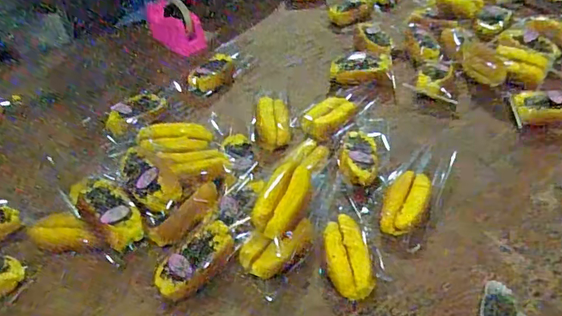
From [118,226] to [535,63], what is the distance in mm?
885

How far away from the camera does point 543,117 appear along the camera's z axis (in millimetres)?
903

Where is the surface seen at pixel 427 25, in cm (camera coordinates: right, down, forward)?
(36.1, -32.6, 118.1)

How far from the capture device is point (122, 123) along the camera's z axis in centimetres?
93.1

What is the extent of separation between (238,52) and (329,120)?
15.37 inches

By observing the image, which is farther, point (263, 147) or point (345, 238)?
point (263, 147)

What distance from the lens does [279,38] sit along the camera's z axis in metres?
1.252

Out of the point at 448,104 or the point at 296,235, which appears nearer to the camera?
the point at 296,235

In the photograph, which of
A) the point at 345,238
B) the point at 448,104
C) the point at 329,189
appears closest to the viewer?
the point at 345,238

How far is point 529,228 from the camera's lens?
2.423ft

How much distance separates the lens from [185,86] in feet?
3.384

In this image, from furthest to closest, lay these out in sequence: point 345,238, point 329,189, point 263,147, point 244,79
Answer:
point 244,79, point 263,147, point 329,189, point 345,238

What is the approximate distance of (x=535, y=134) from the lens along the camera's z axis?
2.894 ft

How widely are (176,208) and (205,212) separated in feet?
0.145

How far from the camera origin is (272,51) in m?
1.203

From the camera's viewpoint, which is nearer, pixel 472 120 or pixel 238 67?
pixel 472 120

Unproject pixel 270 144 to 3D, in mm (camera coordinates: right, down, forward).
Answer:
(-20, -25, 878)

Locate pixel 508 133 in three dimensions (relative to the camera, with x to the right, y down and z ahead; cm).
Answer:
(42.9, -4.6, 90.2)

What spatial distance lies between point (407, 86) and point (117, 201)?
0.623m

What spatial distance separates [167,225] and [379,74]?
1.807 feet

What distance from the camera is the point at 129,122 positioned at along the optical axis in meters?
0.932

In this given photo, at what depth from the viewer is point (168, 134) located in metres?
0.820

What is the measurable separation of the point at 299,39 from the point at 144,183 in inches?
26.38
